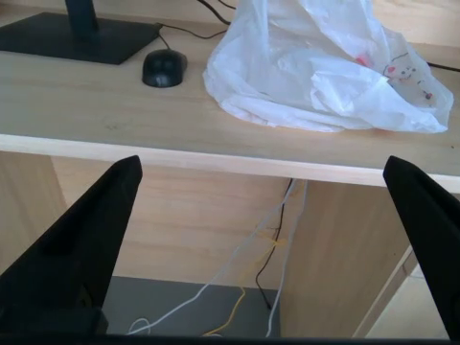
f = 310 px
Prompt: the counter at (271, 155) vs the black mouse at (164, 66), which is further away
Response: the black mouse

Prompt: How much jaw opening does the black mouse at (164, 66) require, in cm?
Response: 4.6cm

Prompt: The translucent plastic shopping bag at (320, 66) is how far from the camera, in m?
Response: 0.243m

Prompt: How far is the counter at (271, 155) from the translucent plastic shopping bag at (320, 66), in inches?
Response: 3.2in

